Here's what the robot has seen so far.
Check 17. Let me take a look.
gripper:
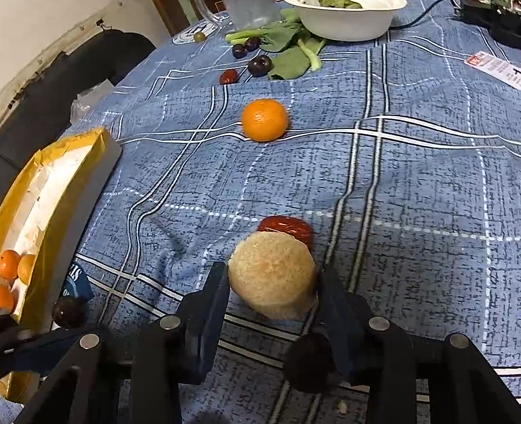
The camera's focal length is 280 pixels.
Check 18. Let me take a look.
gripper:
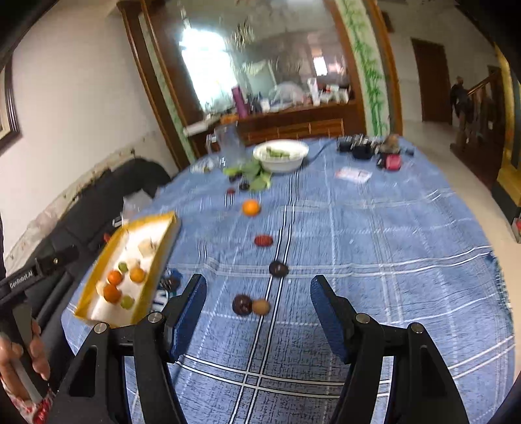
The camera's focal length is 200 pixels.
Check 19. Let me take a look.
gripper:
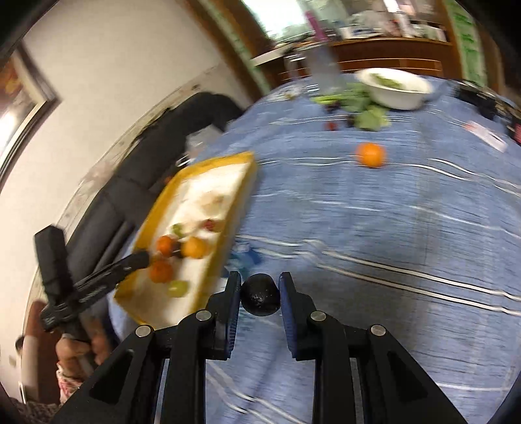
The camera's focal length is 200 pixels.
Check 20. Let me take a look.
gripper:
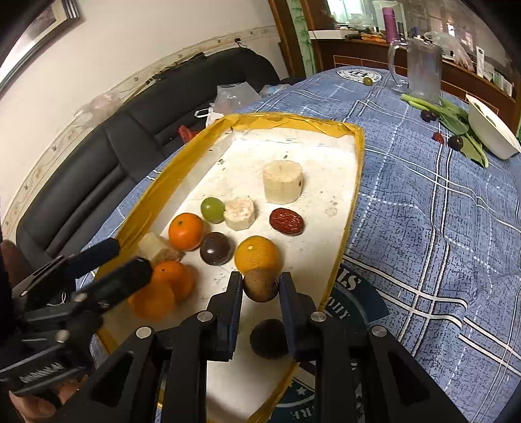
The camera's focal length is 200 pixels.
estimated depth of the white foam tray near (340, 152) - 217 millimetres
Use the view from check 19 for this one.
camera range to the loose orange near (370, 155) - 208 millimetres
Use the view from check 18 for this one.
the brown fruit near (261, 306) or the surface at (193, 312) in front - the surface at (193, 312)
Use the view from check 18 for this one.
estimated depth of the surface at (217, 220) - 432 millimetres
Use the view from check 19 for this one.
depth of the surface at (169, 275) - 276 millimetres
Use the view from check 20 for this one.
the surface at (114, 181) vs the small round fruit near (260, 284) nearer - the small round fruit near (260, 284)
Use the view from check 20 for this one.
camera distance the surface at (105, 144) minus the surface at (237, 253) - 530 millimetres
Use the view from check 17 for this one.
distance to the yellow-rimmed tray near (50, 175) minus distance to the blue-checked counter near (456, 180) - 195 millimetres
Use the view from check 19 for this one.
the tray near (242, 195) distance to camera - 279 millimetres
